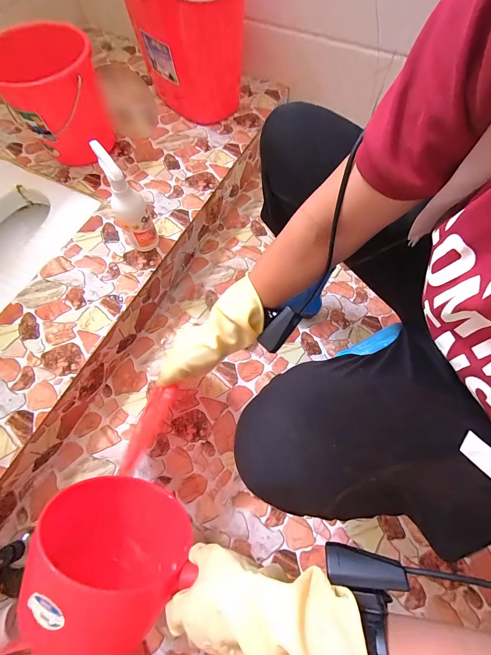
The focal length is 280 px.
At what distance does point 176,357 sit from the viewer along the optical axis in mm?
448

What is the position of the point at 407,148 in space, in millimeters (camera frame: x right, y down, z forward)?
(115, -127, 198)

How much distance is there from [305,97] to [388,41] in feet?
1.281

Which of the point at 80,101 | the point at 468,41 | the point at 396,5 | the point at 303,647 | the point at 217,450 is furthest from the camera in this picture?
the point at 396,5

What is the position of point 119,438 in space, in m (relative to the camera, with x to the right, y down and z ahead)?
(-0.303, 0.267, 0.668)

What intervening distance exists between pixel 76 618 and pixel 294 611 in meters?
0.217

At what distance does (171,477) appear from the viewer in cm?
63.1

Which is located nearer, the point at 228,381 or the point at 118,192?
the point at 118,192

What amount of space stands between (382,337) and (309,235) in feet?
1.032

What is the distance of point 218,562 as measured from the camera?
11.65 inches

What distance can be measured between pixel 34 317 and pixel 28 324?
2.1 cm

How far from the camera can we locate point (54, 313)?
65.2cm

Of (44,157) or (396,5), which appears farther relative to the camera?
(396,5)

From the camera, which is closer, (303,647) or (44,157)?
(303,647)

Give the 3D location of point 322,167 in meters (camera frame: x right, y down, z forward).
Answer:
(0.118, -0.247, 0.429)

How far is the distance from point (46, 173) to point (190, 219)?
474mm

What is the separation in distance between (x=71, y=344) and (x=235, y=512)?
20.28 inches

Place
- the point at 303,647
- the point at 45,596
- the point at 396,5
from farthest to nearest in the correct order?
1. the point at 396,5
2. the point at 45,596
3. the point at 303,647

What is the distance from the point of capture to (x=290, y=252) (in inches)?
13.43

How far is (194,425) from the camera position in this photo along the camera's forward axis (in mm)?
676

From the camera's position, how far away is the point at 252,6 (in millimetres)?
815

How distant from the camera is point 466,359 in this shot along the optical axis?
21.5 cm

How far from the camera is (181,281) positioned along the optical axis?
32.67 inches
